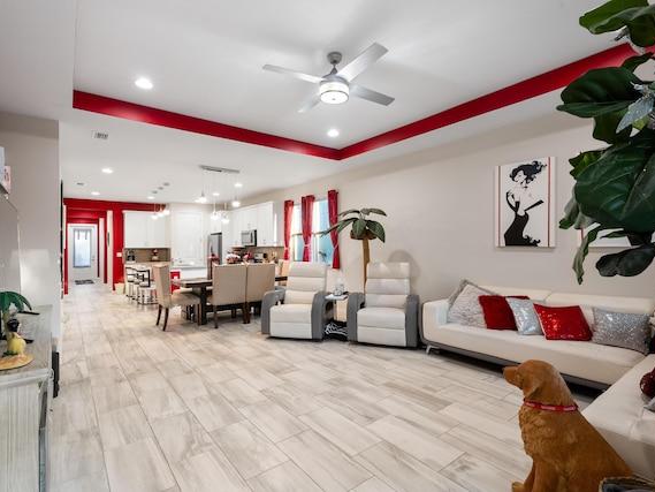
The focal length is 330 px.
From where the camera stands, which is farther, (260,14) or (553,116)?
(553,116)

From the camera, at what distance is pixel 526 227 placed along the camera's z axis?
145 inches

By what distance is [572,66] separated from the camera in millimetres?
2875

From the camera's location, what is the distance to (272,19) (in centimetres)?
219

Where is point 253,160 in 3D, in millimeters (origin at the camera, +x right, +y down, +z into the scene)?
(-1152, -1321, 5051)

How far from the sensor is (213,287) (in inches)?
189

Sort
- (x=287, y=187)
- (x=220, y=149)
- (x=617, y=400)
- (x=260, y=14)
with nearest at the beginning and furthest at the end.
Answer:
(x=617, y=400)
(x=260, y=14)
(x=220, y=149)
(x=287, y=187)

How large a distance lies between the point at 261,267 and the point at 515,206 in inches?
143

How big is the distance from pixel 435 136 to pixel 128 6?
11.0 ft

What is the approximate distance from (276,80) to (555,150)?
114 inches

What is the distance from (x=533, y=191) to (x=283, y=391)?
10.7 ft

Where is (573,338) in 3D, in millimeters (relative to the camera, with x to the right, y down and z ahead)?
(2081, 781, 2897)

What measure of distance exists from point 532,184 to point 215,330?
4.43 meters

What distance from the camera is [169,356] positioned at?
3.58 metres

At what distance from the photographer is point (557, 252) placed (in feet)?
11.5

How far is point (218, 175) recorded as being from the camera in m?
6.18

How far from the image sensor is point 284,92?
3190mm

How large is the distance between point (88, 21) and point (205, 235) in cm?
821

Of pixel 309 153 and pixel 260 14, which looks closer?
pixel 260 14

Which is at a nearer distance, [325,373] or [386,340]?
[325,373]

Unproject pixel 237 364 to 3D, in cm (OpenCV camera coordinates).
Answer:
(-93, 123, 336)

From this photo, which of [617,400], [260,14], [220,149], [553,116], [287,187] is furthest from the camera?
[287,187]

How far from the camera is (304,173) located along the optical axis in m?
6.01
